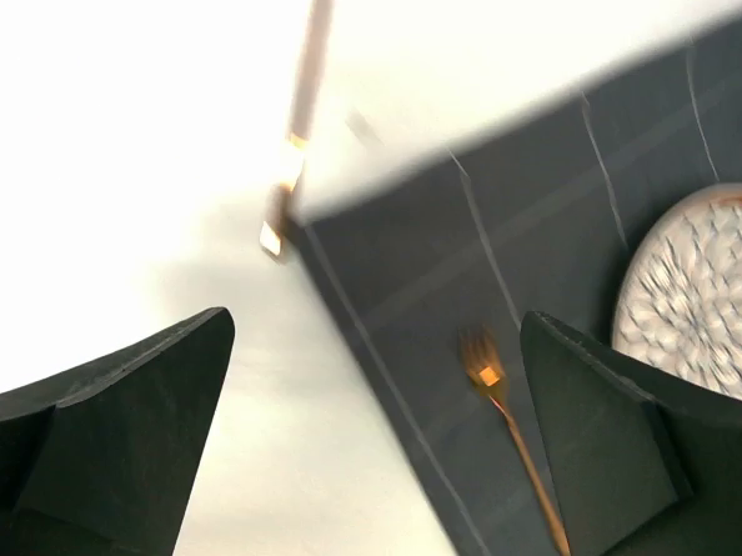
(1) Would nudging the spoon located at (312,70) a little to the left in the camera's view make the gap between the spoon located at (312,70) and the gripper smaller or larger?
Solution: Larger.
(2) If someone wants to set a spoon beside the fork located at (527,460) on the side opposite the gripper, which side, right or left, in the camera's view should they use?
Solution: Right.
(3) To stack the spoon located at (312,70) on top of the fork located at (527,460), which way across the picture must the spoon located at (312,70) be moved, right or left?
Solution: Right.
